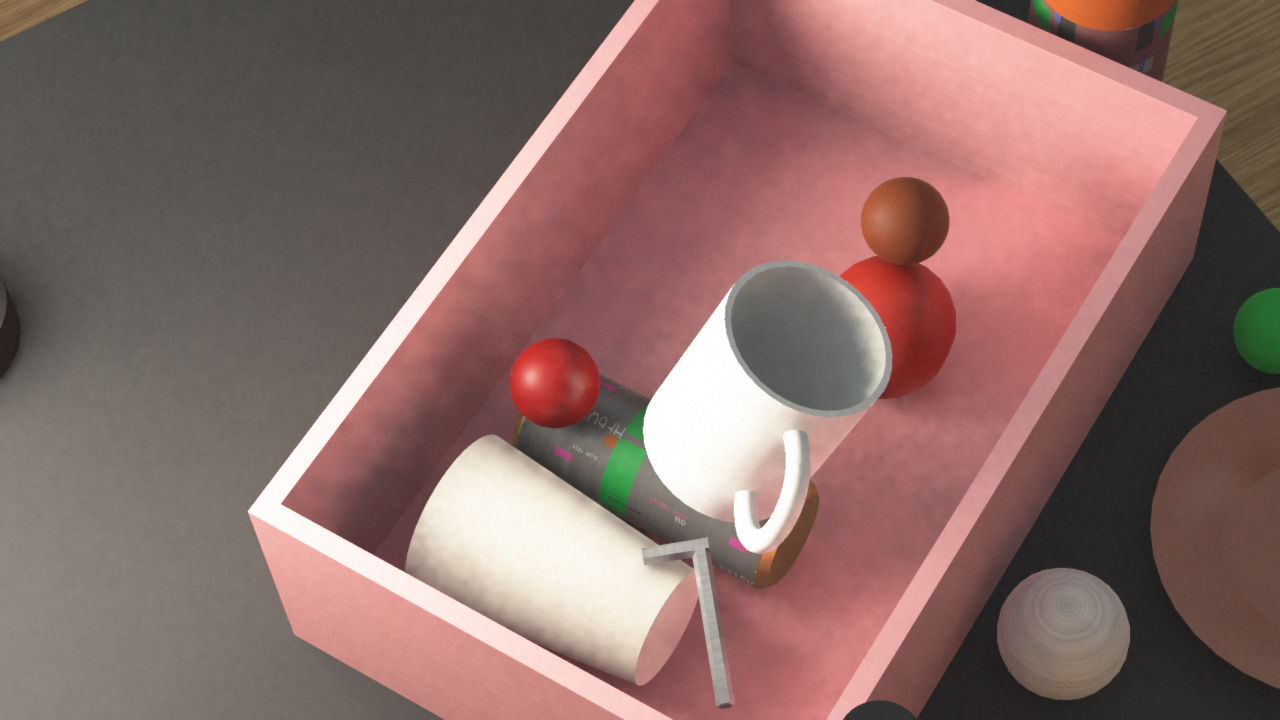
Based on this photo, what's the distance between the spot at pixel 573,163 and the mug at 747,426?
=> Roughly 0.19 meters.
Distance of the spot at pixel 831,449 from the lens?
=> I'd say 1.13 meters.
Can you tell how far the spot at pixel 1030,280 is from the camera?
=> The spot at pixel 1030,280 sits about 1.29 meters away.
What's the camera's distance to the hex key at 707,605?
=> 1.13 meters.
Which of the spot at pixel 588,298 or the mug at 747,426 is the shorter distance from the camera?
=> That's the mug at 747,426.
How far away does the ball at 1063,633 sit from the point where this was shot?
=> Maybe 1.14 meters.
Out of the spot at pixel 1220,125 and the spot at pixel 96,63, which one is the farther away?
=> The spot at pixel 96,63, I'd say.
